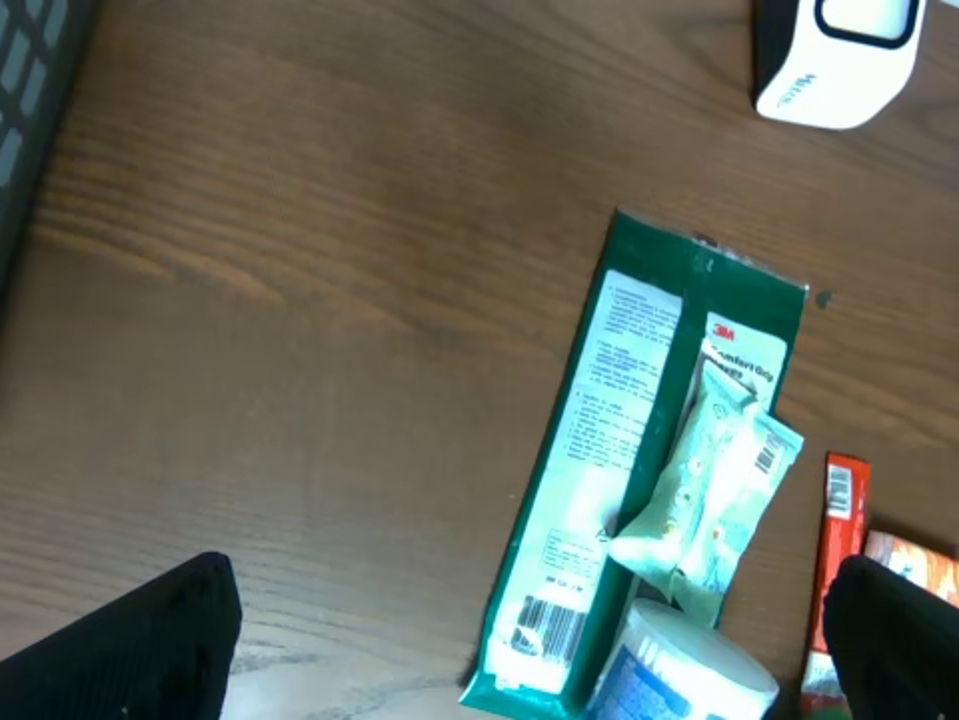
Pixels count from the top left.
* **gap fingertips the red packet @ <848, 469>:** 0.396 m
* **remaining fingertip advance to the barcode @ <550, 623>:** 0.190 m
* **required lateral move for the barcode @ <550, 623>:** Right
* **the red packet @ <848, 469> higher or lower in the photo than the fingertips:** Higher
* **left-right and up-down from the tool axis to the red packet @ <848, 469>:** Right: 0.212 m, then down: 0.179 m
